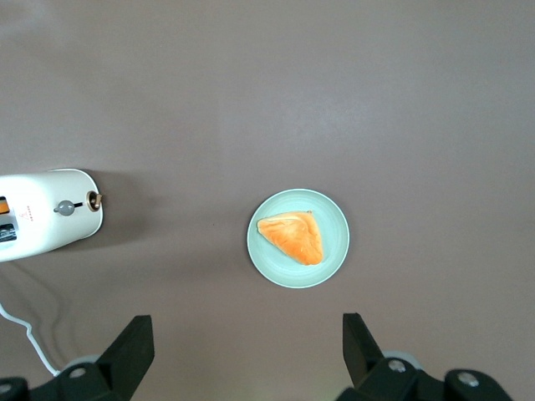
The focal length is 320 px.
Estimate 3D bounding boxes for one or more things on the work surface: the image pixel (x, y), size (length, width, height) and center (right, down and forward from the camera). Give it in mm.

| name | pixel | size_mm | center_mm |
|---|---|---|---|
| light green plate | [281, 270] | [195, 195, 19] | [61, 76, 639] |

